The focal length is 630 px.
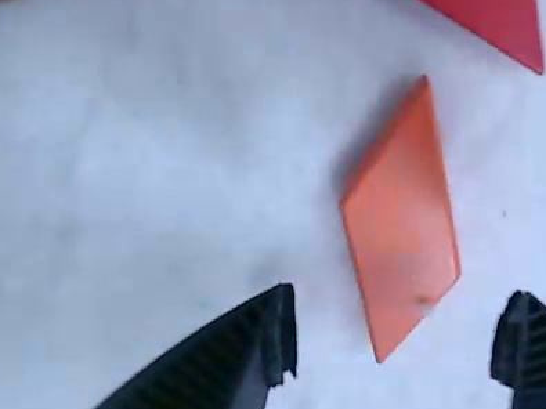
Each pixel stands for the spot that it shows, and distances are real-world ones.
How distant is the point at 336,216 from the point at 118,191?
0.056 meters

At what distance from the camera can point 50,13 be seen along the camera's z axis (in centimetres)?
14.2

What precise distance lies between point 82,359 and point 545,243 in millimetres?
135

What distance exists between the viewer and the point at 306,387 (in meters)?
0.189

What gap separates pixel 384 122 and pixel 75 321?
103 mm

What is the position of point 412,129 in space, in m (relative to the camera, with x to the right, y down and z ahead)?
(0.033, -0.018, 0.147)

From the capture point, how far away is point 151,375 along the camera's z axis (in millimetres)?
100

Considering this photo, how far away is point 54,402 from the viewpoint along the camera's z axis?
7.78 inches

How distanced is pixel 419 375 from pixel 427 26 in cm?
10.2

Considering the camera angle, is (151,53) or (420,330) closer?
(151,53)

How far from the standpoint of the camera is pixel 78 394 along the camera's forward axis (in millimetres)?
195

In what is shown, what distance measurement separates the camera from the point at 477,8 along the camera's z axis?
0.132 metres

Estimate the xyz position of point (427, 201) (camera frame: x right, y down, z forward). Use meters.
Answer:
(0.039, -0.001, 0.157)

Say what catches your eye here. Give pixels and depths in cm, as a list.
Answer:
- orange parallelogram [402, 224]: 16.0 cm

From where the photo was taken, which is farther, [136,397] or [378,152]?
[378,152]

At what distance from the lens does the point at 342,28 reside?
139 mm

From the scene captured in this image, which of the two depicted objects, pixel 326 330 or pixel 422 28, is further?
pixel 326 330

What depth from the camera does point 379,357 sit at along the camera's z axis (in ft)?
0.588
